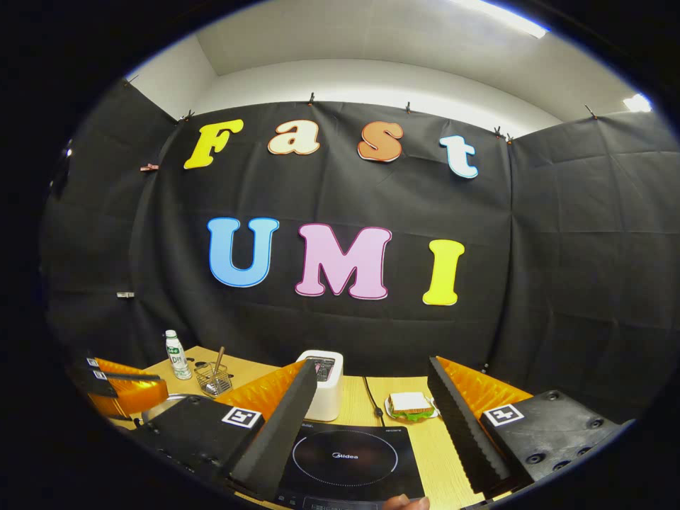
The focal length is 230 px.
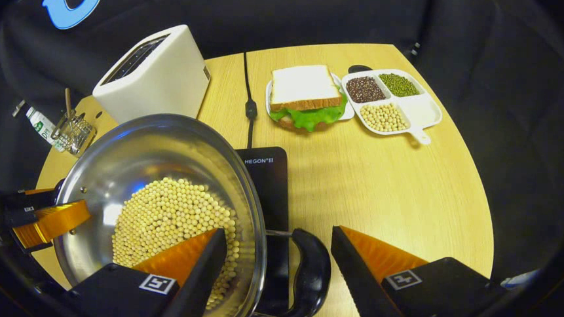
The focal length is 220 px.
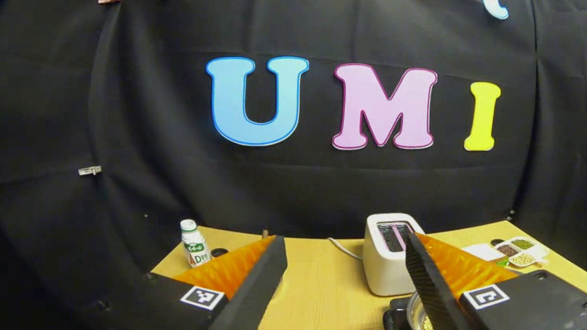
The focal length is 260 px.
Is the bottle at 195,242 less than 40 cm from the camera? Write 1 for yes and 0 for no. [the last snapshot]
0
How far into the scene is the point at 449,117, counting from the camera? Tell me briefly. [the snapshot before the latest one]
Approximately 29.0 cm.
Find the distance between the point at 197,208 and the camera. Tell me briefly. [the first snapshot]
About 89.4 cm from the camera.
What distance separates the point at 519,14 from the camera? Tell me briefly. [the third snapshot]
Roughly 52.7 cm from the viewpoint.
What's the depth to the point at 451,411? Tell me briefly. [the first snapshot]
Somewhere near 7.6 cm.
